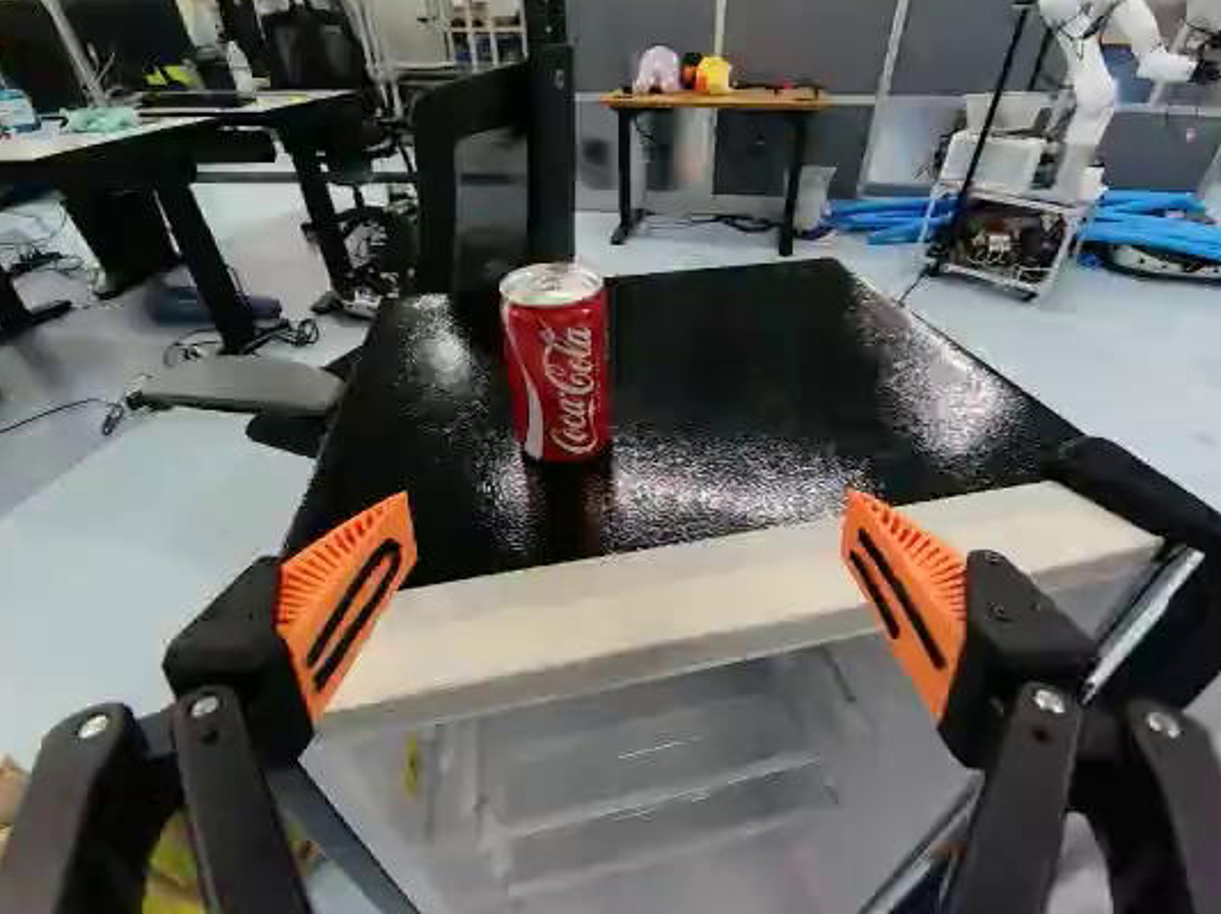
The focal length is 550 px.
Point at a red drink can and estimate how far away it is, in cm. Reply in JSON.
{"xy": [557, 365], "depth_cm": 28.6}
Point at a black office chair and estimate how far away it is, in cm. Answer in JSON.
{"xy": [498, 156], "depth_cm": 67.1}
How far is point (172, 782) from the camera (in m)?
0.105
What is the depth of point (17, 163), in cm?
111.3
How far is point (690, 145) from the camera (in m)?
3.106
